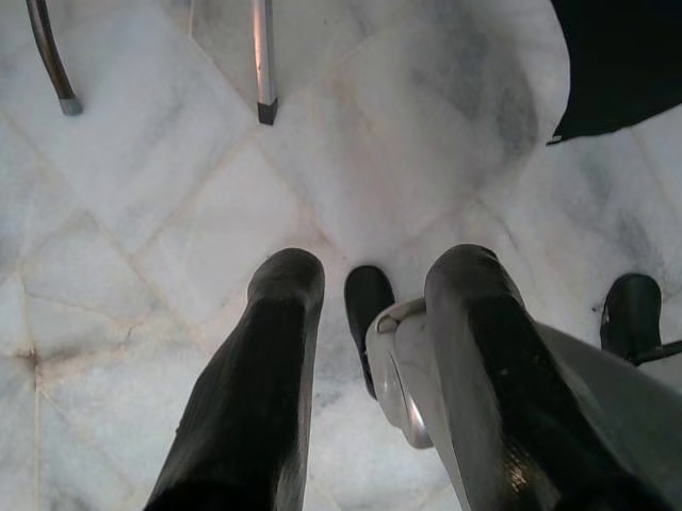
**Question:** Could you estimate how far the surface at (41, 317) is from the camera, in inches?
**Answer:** 24.5 inches

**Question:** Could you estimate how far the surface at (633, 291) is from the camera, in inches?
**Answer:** 23.2 inches

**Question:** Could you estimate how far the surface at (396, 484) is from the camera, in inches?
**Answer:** 24.0 inches

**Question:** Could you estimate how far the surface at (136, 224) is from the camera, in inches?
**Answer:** 24.2 inches

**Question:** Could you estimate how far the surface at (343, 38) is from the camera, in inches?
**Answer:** 23.6 inches

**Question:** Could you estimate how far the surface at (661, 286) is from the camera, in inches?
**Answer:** 23.3 inches

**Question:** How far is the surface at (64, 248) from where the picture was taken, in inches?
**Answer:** 24.4 inches

